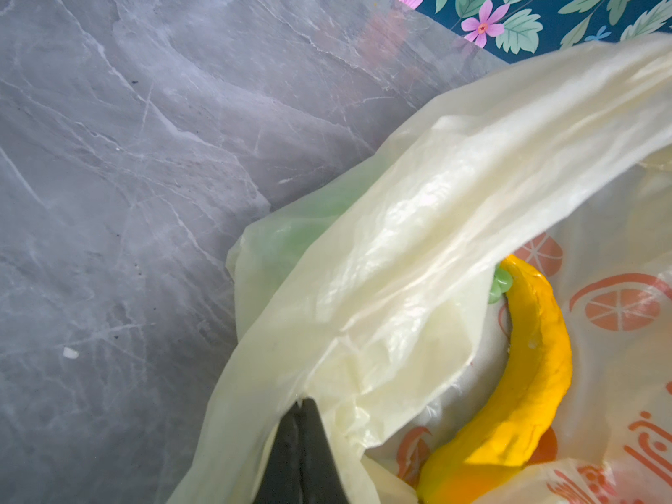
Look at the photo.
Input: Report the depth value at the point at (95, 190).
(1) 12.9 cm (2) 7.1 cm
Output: (1) 12.9 cm
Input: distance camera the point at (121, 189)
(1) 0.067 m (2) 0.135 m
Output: (2) 0.135 m
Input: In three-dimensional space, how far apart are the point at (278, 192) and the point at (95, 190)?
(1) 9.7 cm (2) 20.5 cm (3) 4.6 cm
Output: (1) 9.7 cm
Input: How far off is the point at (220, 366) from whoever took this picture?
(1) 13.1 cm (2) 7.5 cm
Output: (1) 13.1 cm
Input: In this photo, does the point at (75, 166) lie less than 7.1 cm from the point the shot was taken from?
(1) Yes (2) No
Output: (2) No
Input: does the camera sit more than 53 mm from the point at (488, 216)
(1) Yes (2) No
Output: (1) Yes
